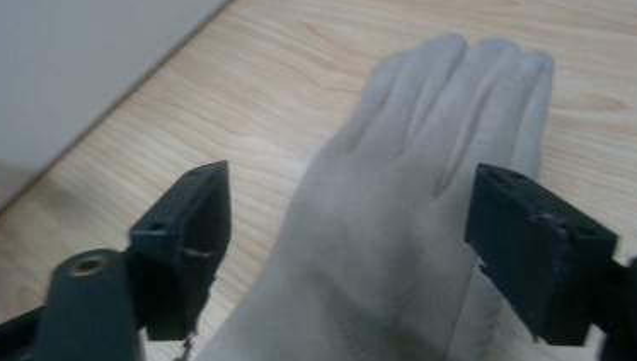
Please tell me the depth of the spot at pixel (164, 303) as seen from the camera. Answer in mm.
71 millimeters
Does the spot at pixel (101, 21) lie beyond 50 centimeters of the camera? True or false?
false
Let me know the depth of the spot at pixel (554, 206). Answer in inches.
2.9 inches
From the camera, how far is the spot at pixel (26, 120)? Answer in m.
0.204 meters
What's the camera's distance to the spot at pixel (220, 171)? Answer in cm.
9.6 centimeters
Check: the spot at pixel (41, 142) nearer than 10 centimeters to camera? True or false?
false
